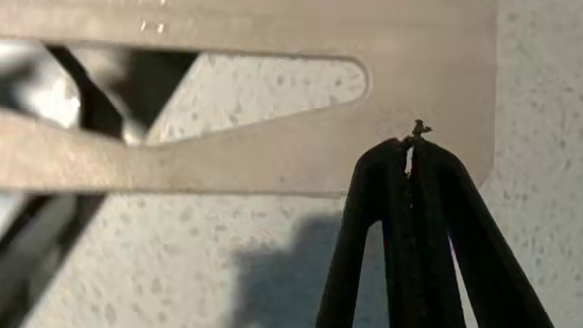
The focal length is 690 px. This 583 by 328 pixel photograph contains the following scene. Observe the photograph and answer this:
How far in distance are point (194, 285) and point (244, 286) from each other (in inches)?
0.65

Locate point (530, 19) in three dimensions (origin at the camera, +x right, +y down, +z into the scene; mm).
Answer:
(88, -53, 249)

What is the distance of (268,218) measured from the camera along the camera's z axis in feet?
0.764

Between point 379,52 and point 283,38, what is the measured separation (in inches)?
1.32

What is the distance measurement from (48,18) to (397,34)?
0.370 ft

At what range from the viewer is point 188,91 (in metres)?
0.228

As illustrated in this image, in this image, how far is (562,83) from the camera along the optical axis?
0.824ft

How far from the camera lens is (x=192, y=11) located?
8.90 inches

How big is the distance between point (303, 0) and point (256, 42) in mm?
21

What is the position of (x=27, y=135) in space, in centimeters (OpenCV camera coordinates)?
(-8.1, -0.9, 21.8)

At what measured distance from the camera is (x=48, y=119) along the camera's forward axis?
22.0cm

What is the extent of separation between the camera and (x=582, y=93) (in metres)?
0.252

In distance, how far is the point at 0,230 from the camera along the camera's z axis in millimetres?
224

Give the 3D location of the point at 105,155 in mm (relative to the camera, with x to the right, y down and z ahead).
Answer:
(-58, -2, 222)

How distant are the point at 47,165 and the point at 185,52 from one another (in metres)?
0.056

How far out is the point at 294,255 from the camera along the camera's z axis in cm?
23.4

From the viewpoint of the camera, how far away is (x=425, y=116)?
239 millimetres

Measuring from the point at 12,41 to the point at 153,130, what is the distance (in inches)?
1.94
